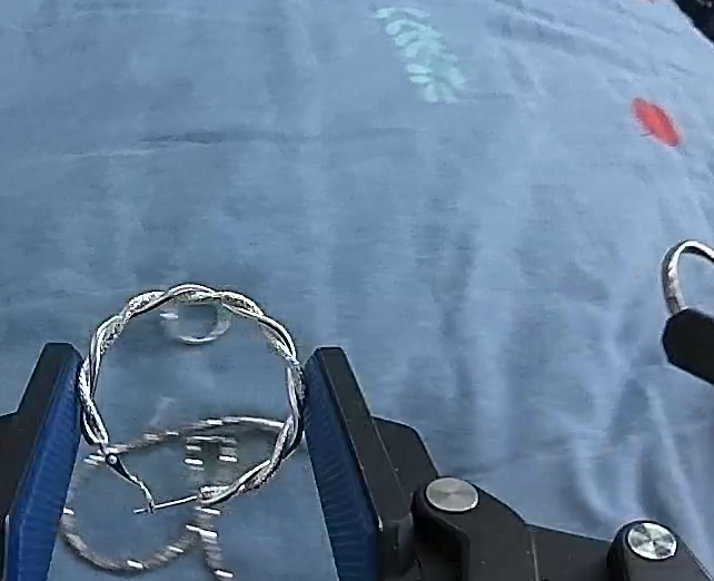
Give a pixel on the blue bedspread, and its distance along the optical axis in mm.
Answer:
(66, 98), 269 mm

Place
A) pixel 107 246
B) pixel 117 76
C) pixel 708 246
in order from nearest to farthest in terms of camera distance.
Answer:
pixel 107 246 → pixel 117 76 → pixel 708 246

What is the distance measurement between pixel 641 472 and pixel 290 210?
0.624ft

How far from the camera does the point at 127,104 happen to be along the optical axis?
28.1 cm

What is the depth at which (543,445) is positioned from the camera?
263 mm

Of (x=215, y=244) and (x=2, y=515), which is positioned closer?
(x=2, y=515)

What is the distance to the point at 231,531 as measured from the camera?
0.656 ft

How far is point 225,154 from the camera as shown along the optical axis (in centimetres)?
28.5

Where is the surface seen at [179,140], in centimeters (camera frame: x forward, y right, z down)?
(28.0, -7.5, -6.4)

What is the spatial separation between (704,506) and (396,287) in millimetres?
179

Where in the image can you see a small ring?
[196,326]

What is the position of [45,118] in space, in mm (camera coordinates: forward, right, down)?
(258, -129, -71)

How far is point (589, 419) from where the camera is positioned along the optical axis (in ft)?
0.921

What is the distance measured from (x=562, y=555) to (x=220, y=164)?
233 millimetres

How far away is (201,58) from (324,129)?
0.234 feet

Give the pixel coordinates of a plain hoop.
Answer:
(705,283)

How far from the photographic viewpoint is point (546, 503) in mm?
247

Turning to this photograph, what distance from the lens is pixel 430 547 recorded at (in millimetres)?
82

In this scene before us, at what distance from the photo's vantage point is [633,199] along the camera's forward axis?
0.397m

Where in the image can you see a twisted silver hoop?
[132,312]

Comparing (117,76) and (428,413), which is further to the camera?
(117,76)
